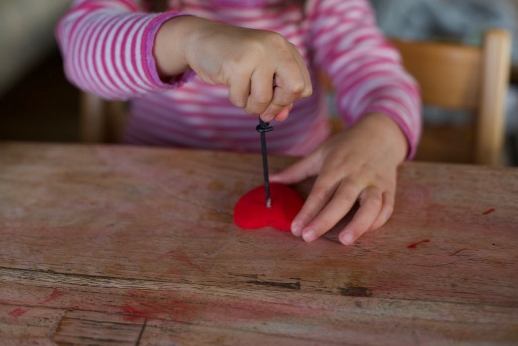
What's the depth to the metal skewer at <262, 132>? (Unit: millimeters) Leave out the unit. 497
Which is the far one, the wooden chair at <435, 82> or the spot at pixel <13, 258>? wooden chair at <435, 82>
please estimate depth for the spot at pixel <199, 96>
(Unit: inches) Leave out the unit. 30
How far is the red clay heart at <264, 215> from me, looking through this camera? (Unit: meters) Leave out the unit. 0.51
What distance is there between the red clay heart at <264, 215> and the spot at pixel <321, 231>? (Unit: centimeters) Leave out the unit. 4
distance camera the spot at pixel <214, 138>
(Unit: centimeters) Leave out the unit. 77
